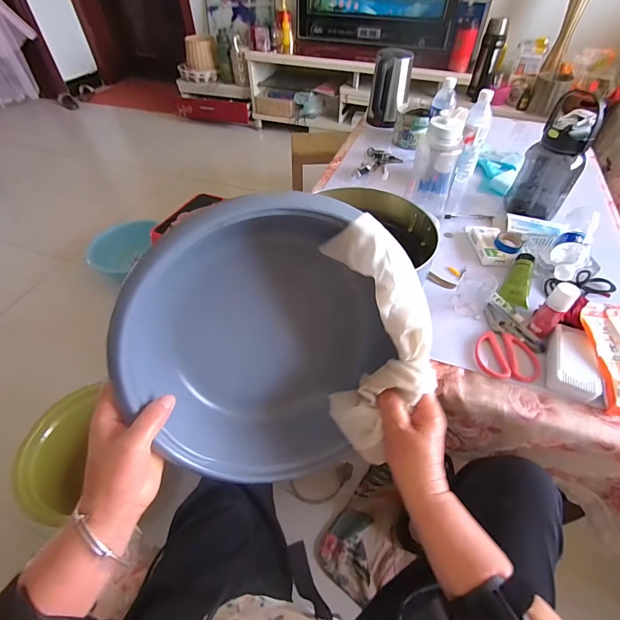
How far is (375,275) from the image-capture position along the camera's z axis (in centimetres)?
30.4

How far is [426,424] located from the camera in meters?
0.348

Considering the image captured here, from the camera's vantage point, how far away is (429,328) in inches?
13.30

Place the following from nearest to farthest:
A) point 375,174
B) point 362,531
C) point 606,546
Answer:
point 606,546
point 362,531
point 375,174

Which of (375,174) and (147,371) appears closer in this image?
(147,371)

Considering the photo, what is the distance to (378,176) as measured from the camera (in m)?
1.084

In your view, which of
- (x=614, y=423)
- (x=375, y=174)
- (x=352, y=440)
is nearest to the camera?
(x=352, y=440)

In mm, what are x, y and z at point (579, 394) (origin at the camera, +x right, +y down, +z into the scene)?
(429, 135, 556)

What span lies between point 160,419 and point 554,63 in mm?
2651

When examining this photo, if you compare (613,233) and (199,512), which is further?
(613,233)

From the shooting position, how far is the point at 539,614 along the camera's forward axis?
269 millimetres

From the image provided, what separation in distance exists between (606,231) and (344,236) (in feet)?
3.078

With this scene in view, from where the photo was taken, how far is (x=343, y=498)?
87.8 cm

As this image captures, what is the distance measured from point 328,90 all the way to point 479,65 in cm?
87.0

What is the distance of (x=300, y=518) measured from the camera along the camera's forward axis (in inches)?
34.04

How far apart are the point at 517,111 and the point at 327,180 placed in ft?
5.148

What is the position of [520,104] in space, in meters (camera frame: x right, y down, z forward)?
(1.146, -1.118, 1.903)

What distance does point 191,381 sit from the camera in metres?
0.368

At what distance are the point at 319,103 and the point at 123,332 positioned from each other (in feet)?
7.915

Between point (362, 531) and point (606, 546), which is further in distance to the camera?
point (362, 531)

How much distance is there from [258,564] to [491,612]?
0.318m

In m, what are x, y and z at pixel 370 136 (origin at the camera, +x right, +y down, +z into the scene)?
(0.237, -0.685, 1.380)

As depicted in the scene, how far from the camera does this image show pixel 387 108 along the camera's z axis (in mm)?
1256
